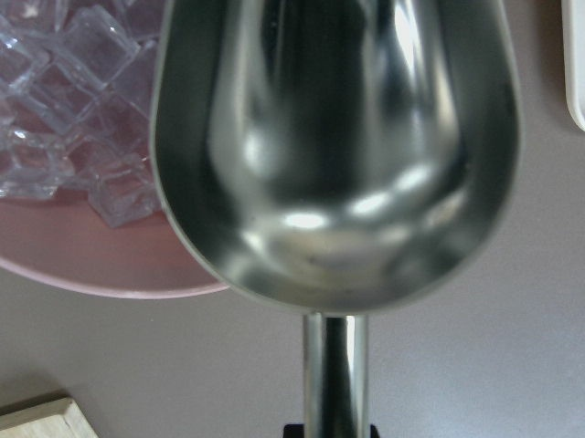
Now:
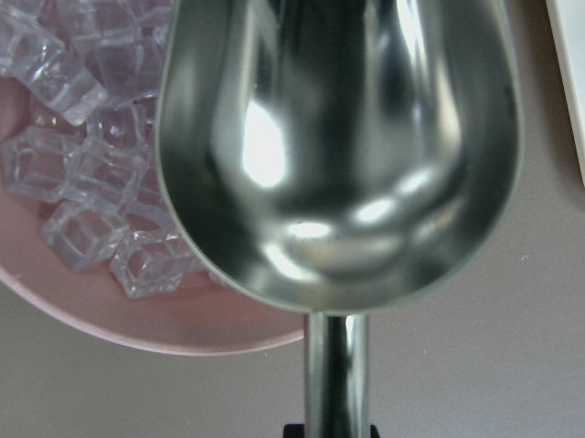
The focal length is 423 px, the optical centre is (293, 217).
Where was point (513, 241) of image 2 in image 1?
hidden
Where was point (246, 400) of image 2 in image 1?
[203, 303]
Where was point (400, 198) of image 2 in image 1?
moved
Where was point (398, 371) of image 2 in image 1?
hidden
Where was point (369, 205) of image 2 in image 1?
moved
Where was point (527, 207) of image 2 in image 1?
hidden
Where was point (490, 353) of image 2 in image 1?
hidden
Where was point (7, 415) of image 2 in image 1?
out of view
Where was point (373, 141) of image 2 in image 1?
moved
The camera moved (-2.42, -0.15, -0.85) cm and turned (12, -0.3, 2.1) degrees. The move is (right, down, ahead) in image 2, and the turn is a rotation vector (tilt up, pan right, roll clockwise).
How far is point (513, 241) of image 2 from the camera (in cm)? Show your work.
Match in image 1: hidden, so can't triangulate
Estimated depth ≈ 26.2 cm
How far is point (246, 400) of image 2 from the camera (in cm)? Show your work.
Match in image 1: (203, 303)
Lens distortion: small
With the camera's turn undone = (203, 303) rotated by (-12, 0.3, -2.1) degrees = (204, 404)
Shift in x = 204 − 246 = -42 px
Pixels from centre = 204 − 293 = -89 px
Depth = (focal length × move right − pixels from centre × move ahead) ÷ shift = (423 × (-2.42) − (-89) × (-0.85)) ÷ (-42) = (-1023.66 − 75.65) ÷ (-42) = -1099.31 ÷ (-42) = 26.2 cm
